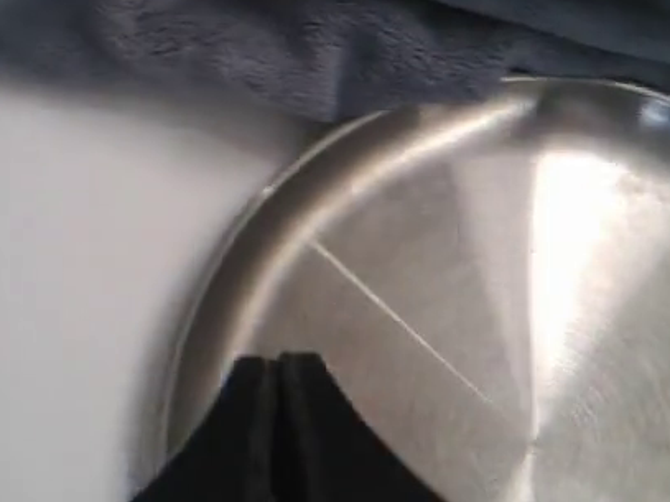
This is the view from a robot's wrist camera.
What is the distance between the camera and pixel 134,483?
10.6 inches
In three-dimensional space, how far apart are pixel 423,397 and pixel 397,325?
1.0 inches
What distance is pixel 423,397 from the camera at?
11.2 inches
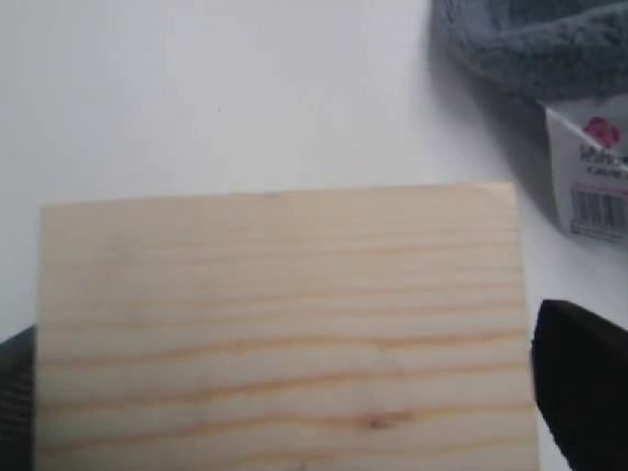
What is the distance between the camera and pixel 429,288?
3.4 inches
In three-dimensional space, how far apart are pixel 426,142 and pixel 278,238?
3.6 inches
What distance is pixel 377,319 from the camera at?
3.4 inches
